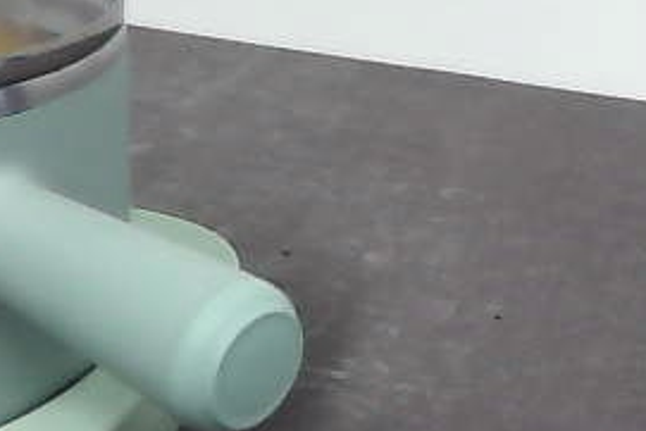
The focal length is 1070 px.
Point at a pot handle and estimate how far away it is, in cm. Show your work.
Location: (189, 327)
Endpoints: (88, 355), (153, 233)
Size in the image = √((153 − 88)² + (355 − 233)²) = 138 px
True size ≈ 2.8 cm
Distance = focal length × true size / size in the image = 1070 × 2.8 / 138 = 21.7 cm
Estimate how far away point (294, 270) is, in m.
0.47
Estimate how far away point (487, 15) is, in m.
0.73
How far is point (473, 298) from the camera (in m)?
0.47
